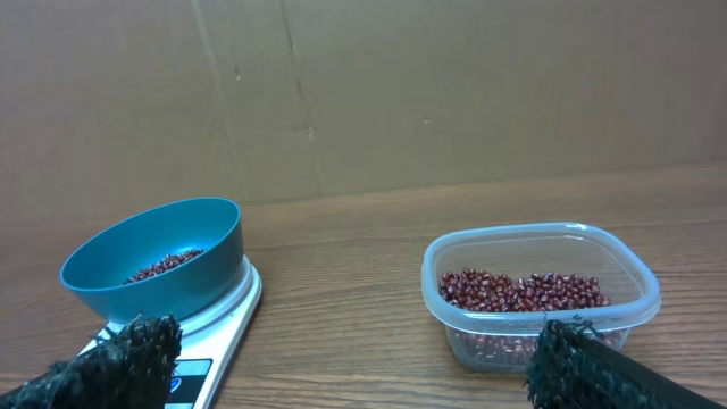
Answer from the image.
1. How much approach distance remains between the fingertips and the scale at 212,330? (Unit: cm)
About 19.5 cm.
2. In the left-right direction, how far is the bowl at 193,223 from the fingers? (Unit: cm)
20.5 cm left.
3. to reach the scale do the jaws go right?
No.
4. distance camera the bowl at 193,223
(Unit: cm)
About 44.6 cm.
